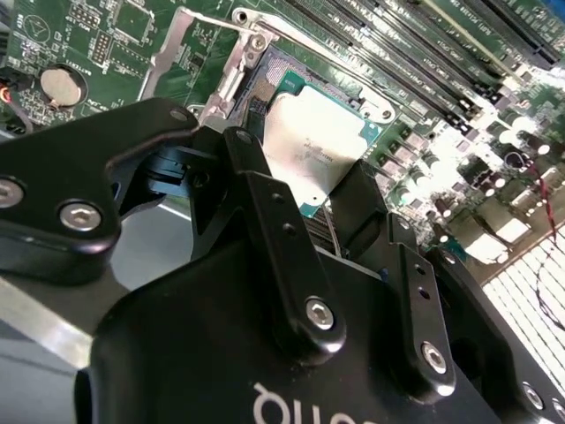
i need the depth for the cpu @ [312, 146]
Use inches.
Approximately 6.0 inches.
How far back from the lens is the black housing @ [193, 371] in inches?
Approximately 2.2 inches.
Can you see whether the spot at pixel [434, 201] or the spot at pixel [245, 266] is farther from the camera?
The spot at pixel [434, 201].
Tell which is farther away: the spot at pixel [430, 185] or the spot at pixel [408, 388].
The spot at pixel [430, 185].
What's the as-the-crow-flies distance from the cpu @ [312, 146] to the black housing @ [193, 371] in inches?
Approximately 4.5 inches.
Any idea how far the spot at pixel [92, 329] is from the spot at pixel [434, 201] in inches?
Approximately 8.9 inches.
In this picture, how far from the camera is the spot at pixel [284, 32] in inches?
Approximately 6.9 inches.
